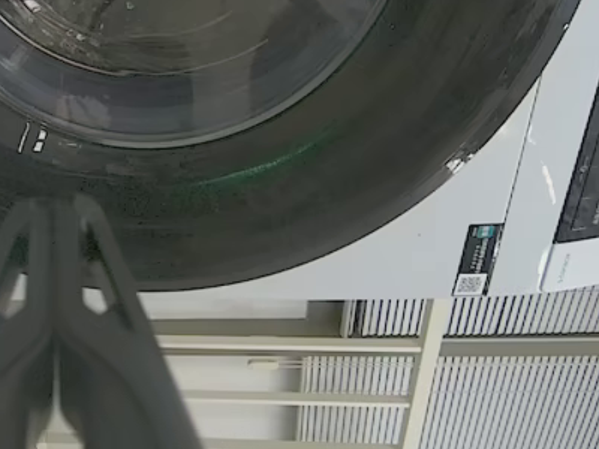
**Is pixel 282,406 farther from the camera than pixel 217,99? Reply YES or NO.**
YES

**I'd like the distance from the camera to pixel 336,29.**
42.2cm

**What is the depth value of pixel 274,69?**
43.2cm

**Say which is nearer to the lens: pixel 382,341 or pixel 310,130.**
Pixel 310,130

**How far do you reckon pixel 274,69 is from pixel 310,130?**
4.1cm

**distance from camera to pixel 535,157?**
47.9cm

